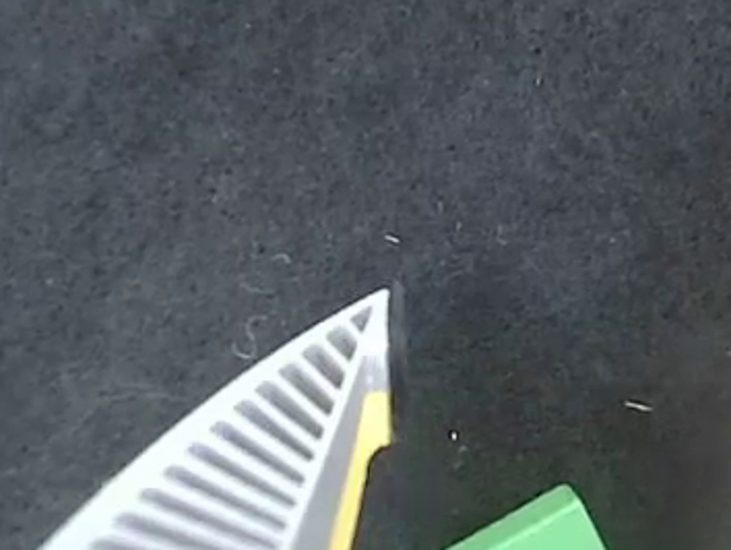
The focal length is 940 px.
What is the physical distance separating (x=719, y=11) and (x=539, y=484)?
8.4 centimetres

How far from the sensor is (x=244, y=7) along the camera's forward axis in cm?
14.4

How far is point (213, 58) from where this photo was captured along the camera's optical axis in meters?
0.144

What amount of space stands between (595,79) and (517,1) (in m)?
0.018

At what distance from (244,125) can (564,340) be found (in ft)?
0.203

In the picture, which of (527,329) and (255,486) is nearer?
(255,486)

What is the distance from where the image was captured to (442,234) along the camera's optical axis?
0.150 m

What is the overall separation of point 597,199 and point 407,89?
1.42 inches

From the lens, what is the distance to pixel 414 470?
15.3 centimetres

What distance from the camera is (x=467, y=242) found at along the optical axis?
0.150 metres

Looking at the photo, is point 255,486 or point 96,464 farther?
point 96,464

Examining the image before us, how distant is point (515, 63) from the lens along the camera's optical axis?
0.486 ft

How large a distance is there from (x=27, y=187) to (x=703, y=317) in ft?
0.357

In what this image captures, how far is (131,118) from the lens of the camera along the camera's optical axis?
0.144 metres

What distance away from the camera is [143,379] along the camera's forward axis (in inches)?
5.83

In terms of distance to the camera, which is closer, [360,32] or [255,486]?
[255,486]

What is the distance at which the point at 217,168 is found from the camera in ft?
0.479

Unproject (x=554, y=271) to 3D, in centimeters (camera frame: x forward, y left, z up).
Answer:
(15.2, -3.1, 0.0)

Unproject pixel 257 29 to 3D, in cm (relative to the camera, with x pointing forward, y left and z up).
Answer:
(14.4, 1.7, 3.8)

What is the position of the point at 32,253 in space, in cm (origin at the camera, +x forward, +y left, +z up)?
(14.5, 4.9, 0.4)

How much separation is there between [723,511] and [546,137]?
0.070m
